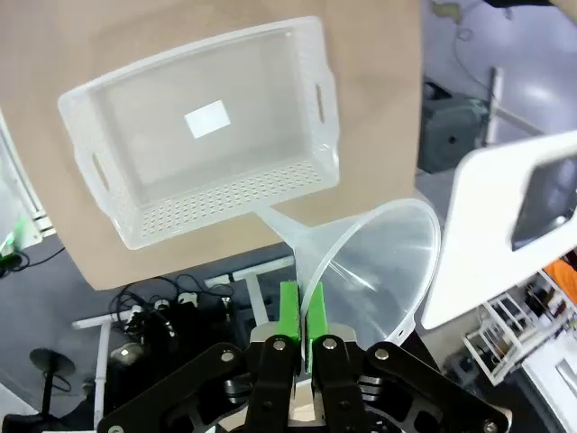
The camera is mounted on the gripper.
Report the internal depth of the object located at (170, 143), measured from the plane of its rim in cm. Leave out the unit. 7.2
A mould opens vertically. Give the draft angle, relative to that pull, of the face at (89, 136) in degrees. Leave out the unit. 5
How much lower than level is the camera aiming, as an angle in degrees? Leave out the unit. 52
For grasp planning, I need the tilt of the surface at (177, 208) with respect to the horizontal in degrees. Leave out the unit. 86
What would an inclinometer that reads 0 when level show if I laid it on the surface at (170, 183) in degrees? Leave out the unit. 0
